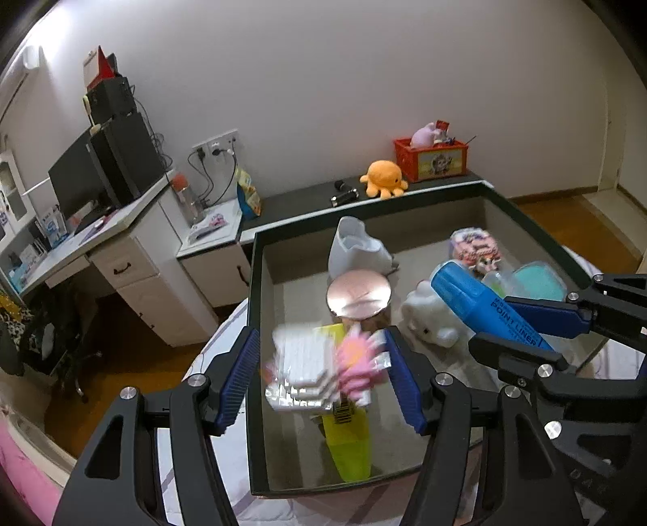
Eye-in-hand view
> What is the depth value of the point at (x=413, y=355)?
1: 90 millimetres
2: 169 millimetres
1
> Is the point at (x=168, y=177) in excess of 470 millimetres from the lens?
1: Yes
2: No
1
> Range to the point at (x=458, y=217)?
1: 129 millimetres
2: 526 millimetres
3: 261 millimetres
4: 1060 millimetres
3
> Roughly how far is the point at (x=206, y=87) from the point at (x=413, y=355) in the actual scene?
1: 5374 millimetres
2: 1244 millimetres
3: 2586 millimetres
2
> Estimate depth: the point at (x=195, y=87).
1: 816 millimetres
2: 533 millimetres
1
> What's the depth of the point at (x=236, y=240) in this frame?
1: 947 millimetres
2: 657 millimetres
1
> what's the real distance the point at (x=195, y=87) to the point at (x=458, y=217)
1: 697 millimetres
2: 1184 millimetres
2
